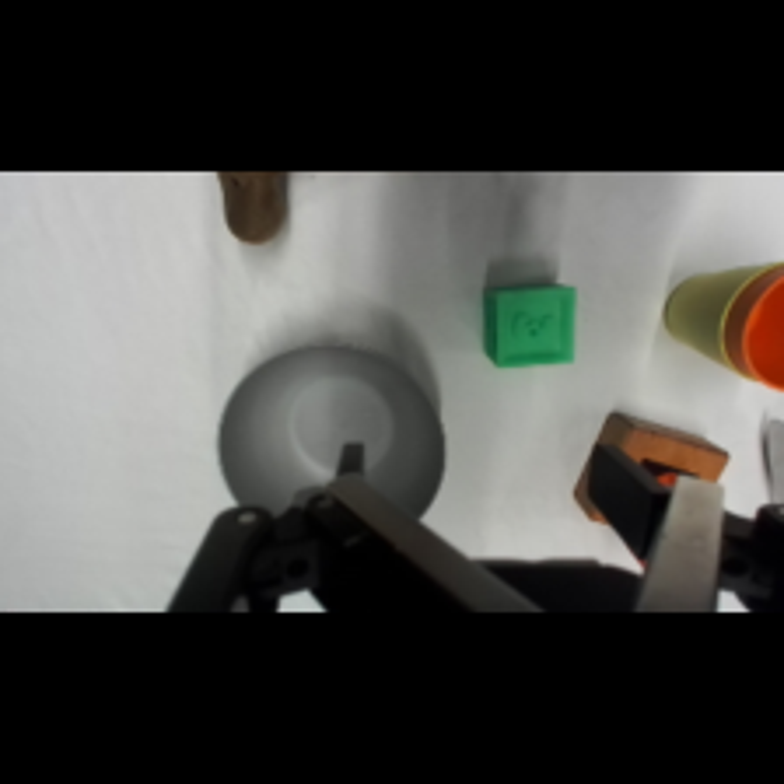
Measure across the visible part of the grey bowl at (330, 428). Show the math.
Physical span: about 17.0 cm
Edges: (222, 426), (442, 432)
Span in the image = sqrt((442 - 222)^2 + (432 - 426)^2) = 220 px
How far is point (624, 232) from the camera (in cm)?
33.2
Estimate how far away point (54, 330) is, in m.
0.357
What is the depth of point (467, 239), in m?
0.335
